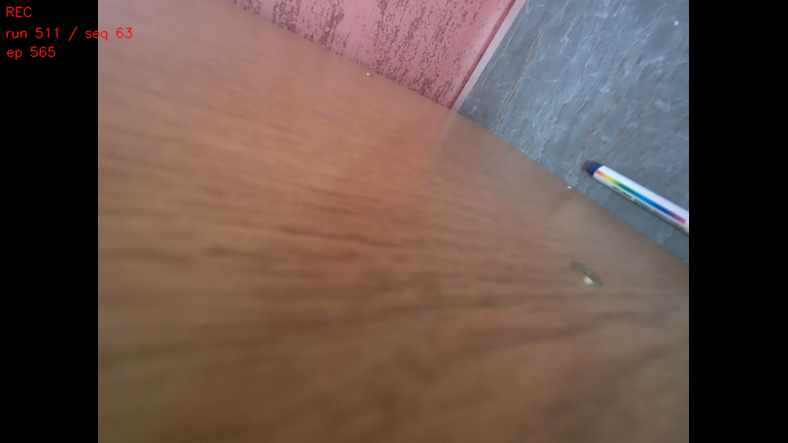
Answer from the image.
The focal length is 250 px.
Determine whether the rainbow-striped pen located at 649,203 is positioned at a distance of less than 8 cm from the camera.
No
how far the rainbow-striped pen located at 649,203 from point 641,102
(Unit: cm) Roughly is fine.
7 cm
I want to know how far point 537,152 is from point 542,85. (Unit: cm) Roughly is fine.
6 cm
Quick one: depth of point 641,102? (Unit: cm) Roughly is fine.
20 cm
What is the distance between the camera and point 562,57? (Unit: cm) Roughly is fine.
25 cm
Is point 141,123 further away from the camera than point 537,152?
No
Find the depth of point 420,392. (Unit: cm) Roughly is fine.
3 cm
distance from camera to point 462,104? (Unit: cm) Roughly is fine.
34 cm
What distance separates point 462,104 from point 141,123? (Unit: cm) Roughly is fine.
36 cm
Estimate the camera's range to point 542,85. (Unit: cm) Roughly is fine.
26 cm
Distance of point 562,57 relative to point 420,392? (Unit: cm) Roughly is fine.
31 cm
